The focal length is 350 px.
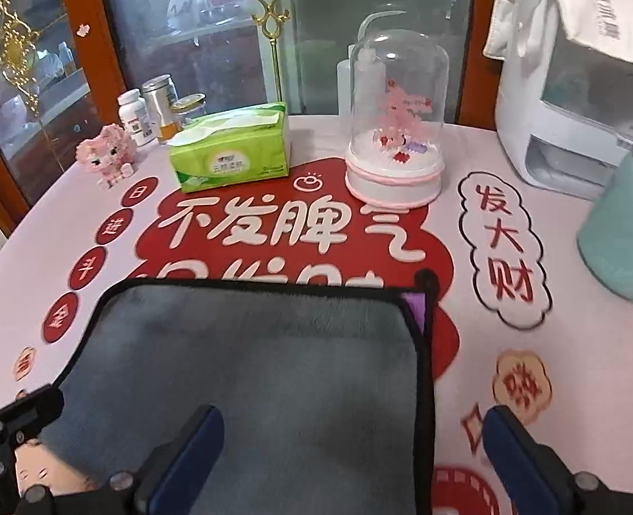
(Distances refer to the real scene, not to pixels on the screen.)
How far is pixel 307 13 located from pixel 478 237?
42.8 cm

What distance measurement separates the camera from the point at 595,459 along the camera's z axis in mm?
154

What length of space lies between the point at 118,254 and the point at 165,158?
0.20 meters

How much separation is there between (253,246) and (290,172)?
12.6 centimetres

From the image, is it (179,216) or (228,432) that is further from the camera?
(179,216)

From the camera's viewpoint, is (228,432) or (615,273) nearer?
(228,432)

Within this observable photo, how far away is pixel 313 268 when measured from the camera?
300 millimetres

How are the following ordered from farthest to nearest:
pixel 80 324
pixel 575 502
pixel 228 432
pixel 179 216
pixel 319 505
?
pixel 179 216 → pixel 80 324 → pixel 228 432 → pixel 319 505 → pixel 575 502

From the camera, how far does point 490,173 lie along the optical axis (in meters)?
0.39

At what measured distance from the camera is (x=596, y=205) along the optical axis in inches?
10.29

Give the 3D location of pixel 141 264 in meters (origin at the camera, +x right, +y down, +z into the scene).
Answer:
(-0.184, 0.001, 0.332)

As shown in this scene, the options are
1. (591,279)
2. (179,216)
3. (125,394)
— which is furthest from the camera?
(179,216)

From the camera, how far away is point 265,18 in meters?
0.45

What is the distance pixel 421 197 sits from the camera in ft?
1.10

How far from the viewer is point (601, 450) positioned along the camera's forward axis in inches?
6.17

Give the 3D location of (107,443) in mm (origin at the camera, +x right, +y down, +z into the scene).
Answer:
(-154, 123, 187)

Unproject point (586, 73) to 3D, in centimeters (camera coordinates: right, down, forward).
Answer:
(28.2, -22.0, 25.4)

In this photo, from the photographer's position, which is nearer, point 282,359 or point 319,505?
point 319,505

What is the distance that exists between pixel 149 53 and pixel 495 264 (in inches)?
25.63

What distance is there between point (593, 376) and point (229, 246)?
0.35 m

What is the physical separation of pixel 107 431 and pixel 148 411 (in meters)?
0.04

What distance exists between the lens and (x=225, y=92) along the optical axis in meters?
0.57

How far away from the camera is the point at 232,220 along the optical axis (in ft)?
1.18
